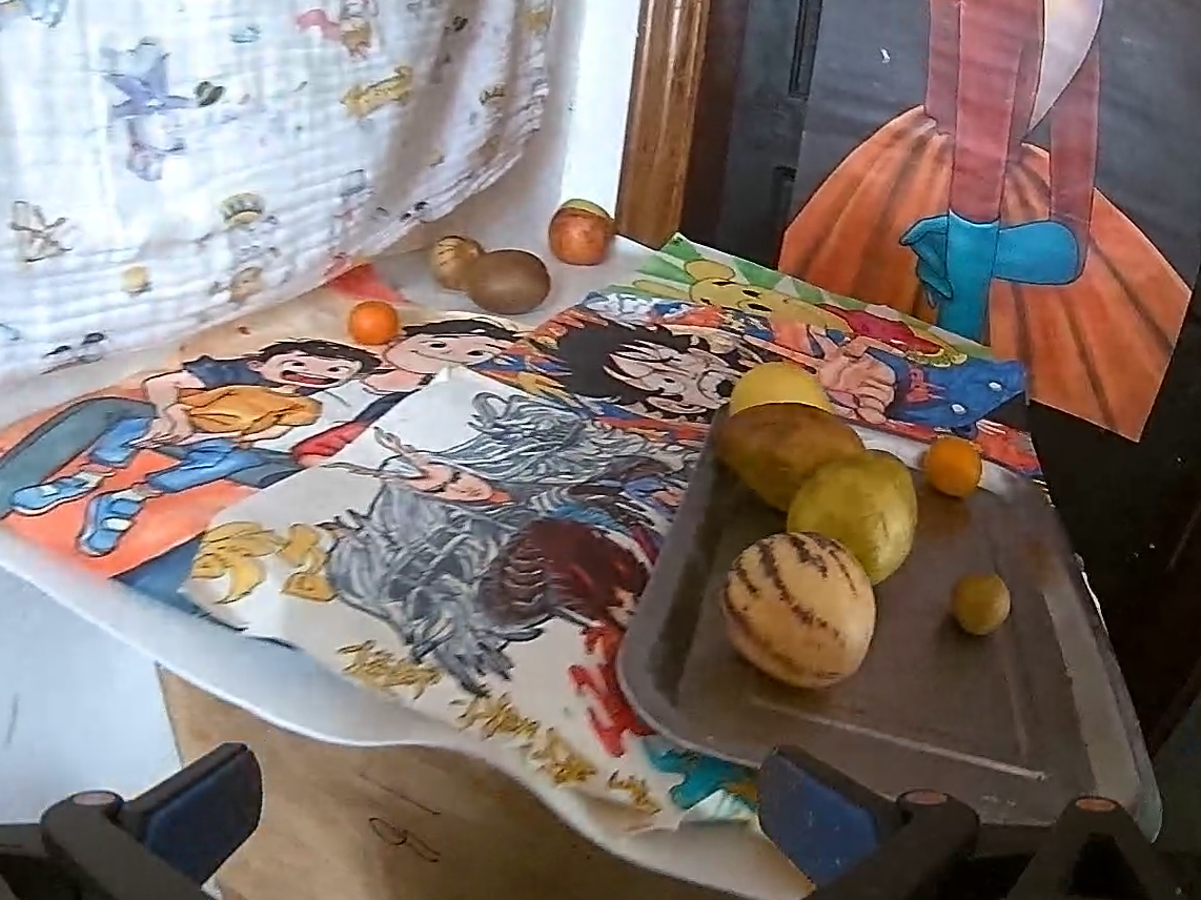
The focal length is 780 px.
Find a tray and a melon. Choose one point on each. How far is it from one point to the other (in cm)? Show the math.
Tray: at (1018, 728), depth ~ 24.0 cm
Melon: at (798, 609), depth ~ 22.8 cm
Gap in the image plane ~ 11.0 cm
Depth gap = 24.0 - 22.8 = 1.2 cm
Straight-line distance = sqrt(gap in the image plane**2 + depth gap**2) = sqrt(11.0**2 + 1.2**2) = 11.1 cm
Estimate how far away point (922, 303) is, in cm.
90.0
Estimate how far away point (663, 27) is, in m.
0.68
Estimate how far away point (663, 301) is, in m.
0.61
